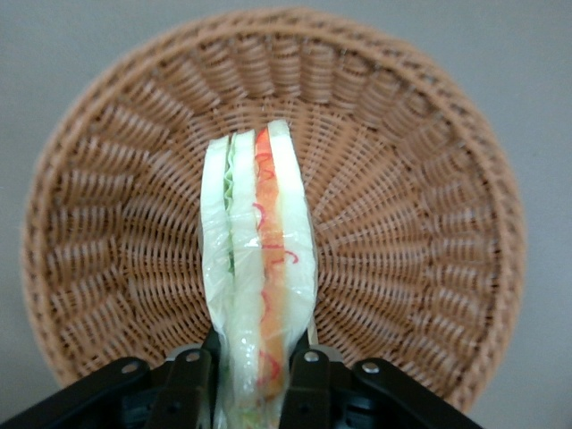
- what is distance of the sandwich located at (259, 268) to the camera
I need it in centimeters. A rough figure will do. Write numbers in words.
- Fourteen centimetres.
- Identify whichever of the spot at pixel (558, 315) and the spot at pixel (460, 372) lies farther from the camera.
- The spot at pixel (558, 315).
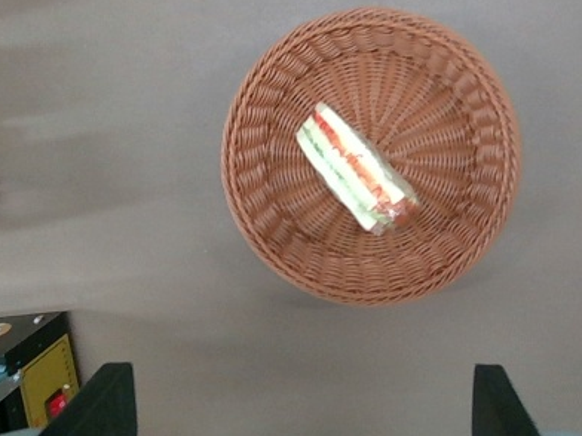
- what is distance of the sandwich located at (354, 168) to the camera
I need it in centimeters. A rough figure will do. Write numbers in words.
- Fifty-two centimetres.
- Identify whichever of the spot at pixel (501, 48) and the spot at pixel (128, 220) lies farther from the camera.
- The spot at pixel (128, 220).
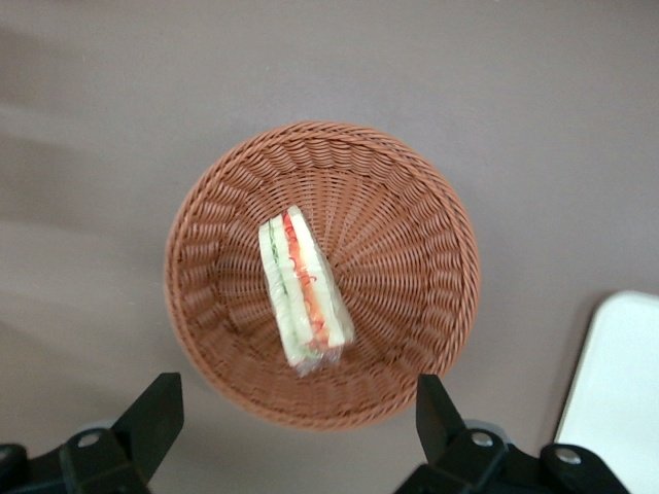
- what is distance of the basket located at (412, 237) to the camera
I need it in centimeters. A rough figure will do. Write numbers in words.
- Forty centimetres.
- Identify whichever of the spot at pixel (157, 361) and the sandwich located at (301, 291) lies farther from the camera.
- The spot at pixel (157, 361).
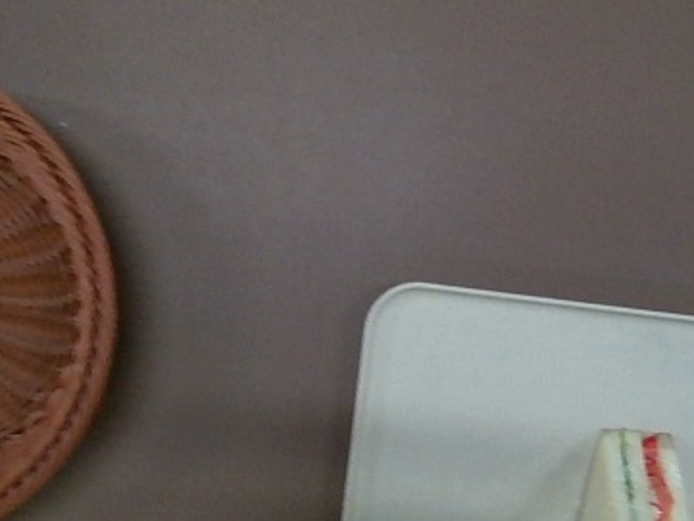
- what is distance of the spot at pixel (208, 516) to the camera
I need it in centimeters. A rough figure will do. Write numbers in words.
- Forty-nine centimetres.
